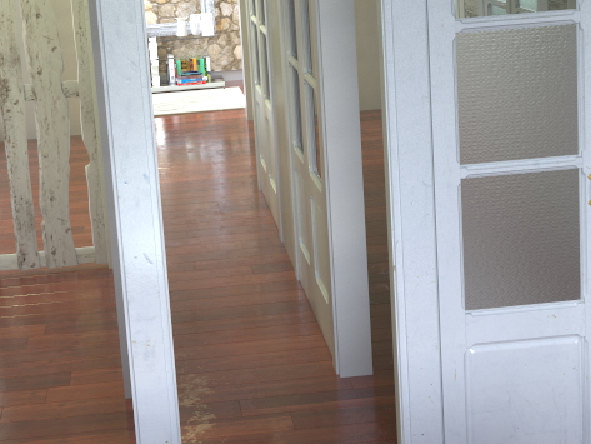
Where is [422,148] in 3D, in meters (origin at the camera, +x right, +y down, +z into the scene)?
(0.37, -0.21, 3.24)

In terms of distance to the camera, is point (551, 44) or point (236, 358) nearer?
point (551, 44)

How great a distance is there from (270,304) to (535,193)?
7.86 ft

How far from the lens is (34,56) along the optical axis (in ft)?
19.0

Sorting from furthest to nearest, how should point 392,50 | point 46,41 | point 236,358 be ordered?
point 46,41 > point 236,358 > point 392,50

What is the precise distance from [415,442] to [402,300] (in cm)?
45

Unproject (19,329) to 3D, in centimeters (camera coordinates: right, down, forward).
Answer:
(-134, 52, 539)

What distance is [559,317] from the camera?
346cm

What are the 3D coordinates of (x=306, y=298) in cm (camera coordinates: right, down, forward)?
(5, 37, 560)

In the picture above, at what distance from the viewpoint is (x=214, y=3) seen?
446 inches

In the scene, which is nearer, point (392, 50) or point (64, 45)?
point (392, 50)

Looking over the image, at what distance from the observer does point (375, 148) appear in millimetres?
8460

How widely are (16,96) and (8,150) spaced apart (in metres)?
0.30

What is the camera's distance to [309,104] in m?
4.96

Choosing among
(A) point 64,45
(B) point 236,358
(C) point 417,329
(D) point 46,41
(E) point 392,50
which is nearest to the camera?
(E) point 392,50

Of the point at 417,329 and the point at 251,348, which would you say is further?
the point at 251,348

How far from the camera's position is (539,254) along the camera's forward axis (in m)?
3.41

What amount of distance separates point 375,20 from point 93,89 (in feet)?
14.0

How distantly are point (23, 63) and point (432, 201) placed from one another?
262 inches

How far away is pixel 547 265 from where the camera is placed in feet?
11.2

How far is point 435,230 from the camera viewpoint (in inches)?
132

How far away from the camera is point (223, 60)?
37.8ft

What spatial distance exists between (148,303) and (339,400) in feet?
4.90
